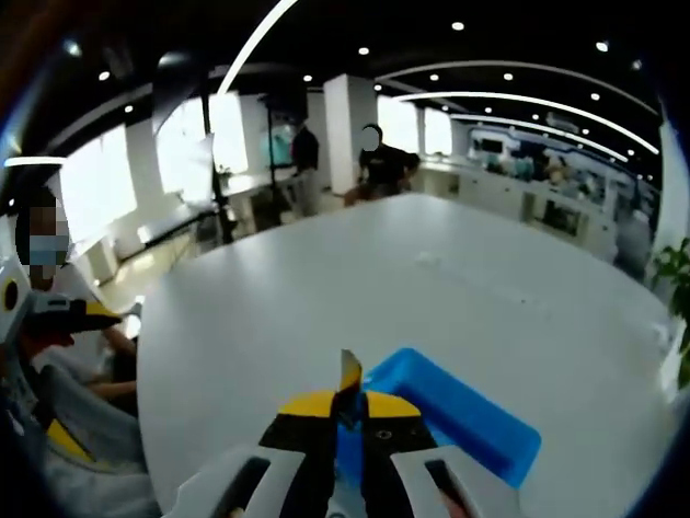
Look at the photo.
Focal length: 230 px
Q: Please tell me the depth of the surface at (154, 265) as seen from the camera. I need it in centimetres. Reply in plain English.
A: The surface at (154, 265) has a depth from the camera of 240.1 centimetres.
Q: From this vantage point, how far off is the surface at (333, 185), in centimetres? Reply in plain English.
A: The distance from the camera to the surface at (333, 185) is 435.6 centimetres.
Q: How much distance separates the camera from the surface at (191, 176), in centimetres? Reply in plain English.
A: The distance from the camera to the surface at (191, 176) is 69.9 centimetres.
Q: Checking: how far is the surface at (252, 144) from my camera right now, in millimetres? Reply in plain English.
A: The surface at (252, 144) sits 3535 millimetres from the camera.
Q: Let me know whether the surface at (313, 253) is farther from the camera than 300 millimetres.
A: yes
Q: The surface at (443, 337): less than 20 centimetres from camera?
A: no
